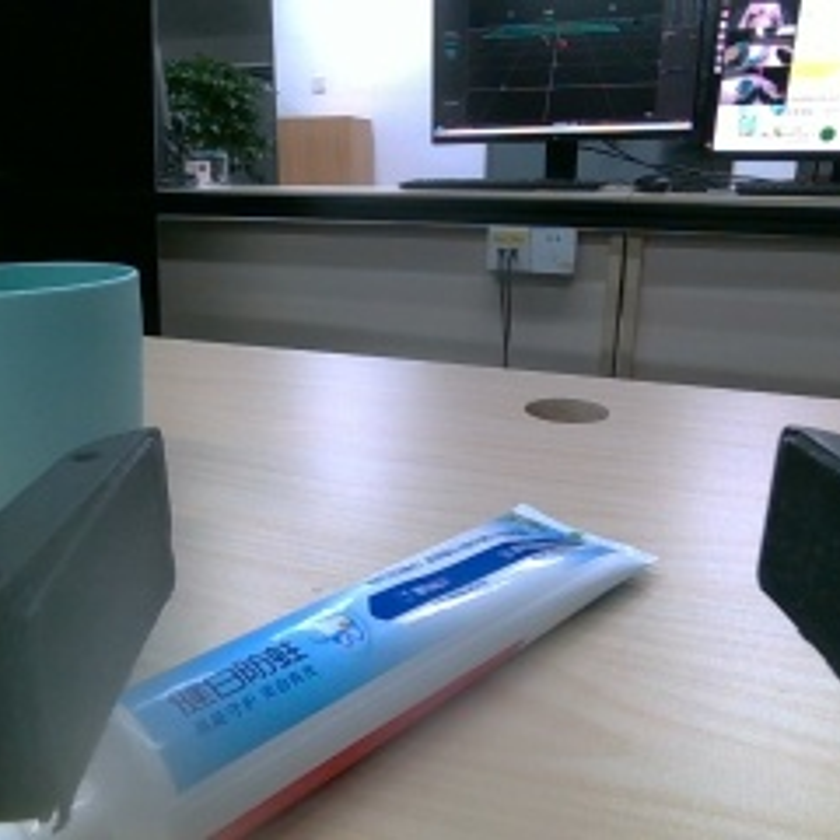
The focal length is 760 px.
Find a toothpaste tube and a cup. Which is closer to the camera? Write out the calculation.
Toothpaste tube: at (239, 726), depth ≈ 15.2 cm
Cup: at (12, 337), depth ≈ 23.6 cm
Comparison: 15.2 < 23.6
Answer: toothpaste tube
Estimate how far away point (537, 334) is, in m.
1.53
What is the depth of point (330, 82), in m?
2.47
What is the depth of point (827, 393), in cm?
140.9
